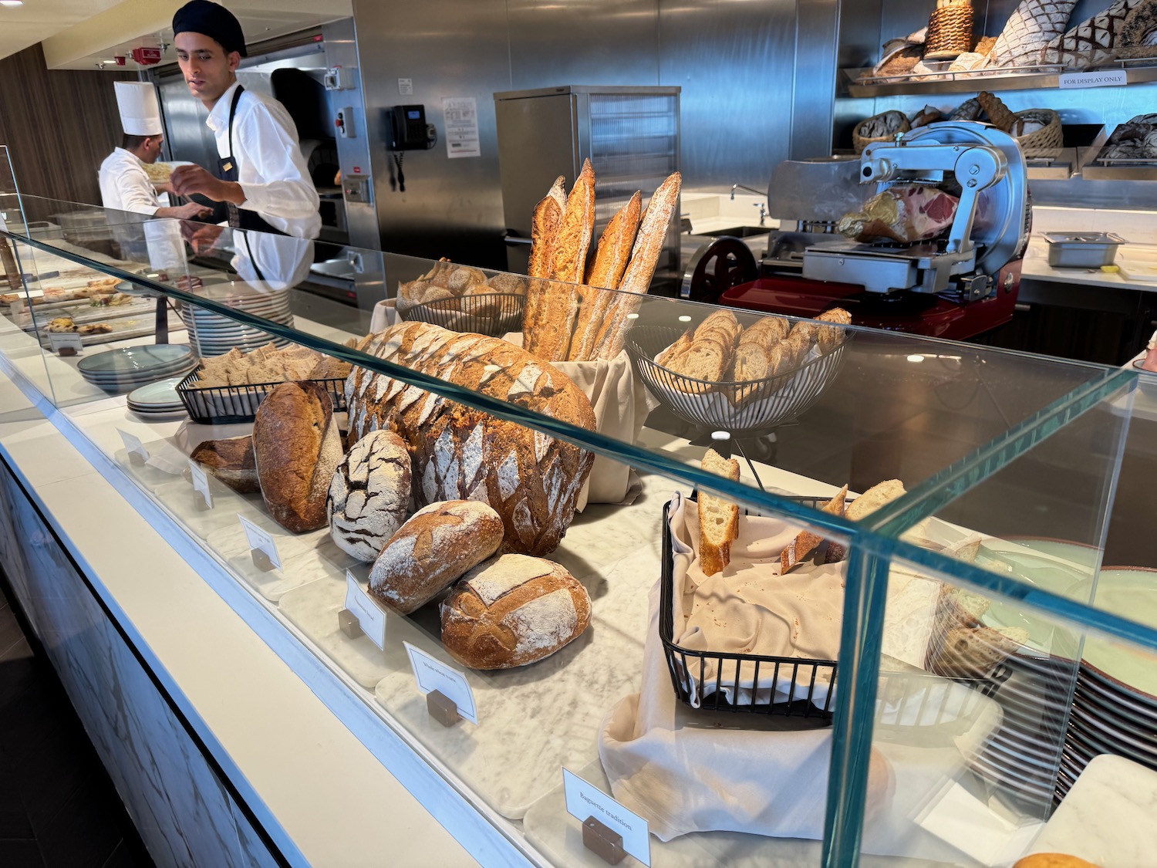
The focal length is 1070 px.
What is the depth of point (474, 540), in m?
1.263
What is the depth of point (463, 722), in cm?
120.1
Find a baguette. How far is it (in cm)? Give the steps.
Location: (565, 273)
Edges: (541, 359), (588, 160)
Size in the image = sqrt((588 - 541)^2 + (359 - 160)^2) = 204 px
Actual size ≈ 30.9 cm
Distance = focal length * actual size / size in the image = 1070 * 30.9 / 204 = 162.1 cm
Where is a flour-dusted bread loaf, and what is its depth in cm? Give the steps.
Location: (476, 434)
Edges: (365, 339), (573, 501)
Size in the image = sqrt((573 - 365)^2 + (501 - 339)^2) = 264 px
Actual size ≈ 33.4 cm
Distance = focal length * actual size / size in the image = 1070 * 33.4 / 264 = 135.4 cm
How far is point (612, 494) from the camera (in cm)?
156.1
